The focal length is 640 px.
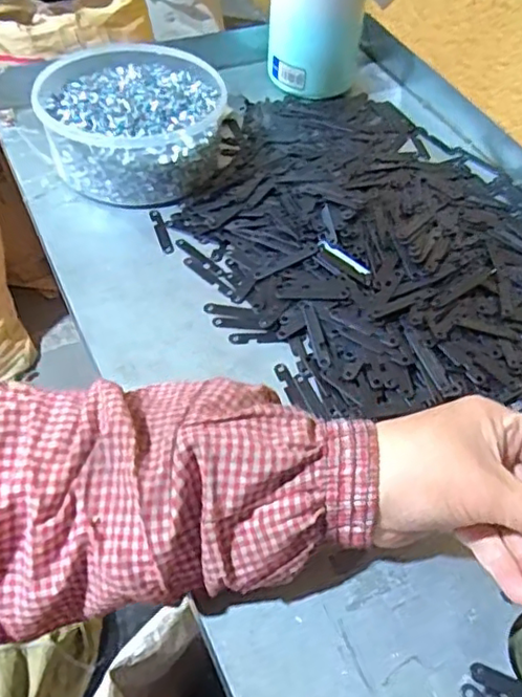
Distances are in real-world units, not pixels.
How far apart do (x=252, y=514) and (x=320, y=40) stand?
481 mm

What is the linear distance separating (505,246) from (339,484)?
0.958ft

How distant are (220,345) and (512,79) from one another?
132.8 cm

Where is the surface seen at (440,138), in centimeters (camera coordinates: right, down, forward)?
(17.9, -20.9, 61.3)

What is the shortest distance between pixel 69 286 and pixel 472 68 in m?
1.415

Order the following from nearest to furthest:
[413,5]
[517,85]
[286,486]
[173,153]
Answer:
[286,486] < [173,153] < [517,85] < [413,5]

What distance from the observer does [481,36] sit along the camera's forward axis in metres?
1.484

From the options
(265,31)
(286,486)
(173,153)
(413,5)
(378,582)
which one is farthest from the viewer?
(413,5)

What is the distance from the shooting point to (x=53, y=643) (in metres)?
0.547

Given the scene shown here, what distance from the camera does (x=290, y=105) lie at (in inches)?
25.20

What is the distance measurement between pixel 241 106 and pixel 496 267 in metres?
0.311

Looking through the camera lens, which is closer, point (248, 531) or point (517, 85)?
point (248, 531)

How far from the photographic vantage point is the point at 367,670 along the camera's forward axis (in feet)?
1.051

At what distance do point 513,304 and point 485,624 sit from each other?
0.747 feet

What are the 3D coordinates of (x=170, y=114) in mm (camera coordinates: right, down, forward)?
(-74, -193, 523)

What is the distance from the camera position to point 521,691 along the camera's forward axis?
313mm

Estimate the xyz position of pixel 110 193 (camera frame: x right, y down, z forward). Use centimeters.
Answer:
(-12.0, -12.5, 51.7)

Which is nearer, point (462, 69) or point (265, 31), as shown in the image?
point (265, 31)

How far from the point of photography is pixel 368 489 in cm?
29.3

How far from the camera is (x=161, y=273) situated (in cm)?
48.0

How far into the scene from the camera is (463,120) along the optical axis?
2.049ft

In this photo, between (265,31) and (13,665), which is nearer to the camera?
(13,665)

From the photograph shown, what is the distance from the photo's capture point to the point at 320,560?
0.352m
